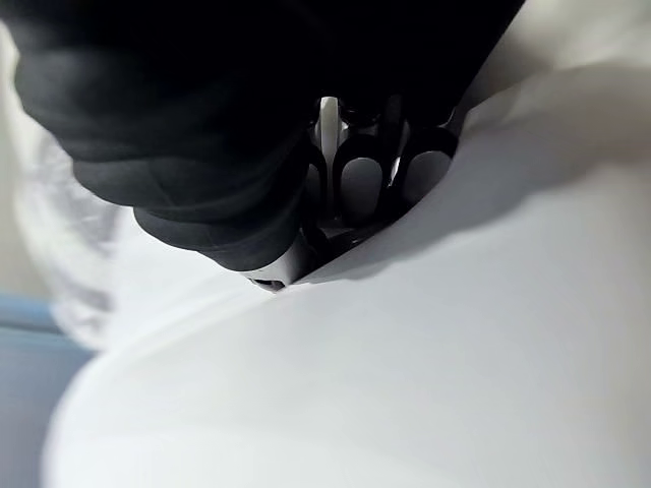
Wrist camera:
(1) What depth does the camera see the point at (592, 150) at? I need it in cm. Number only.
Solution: 6.5
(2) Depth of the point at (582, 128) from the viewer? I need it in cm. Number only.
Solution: 6.8
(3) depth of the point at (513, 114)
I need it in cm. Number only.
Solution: 7.7
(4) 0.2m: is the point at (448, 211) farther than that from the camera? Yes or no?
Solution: no
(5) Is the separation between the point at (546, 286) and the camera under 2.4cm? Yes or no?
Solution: no
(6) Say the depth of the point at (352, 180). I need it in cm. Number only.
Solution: 7.5
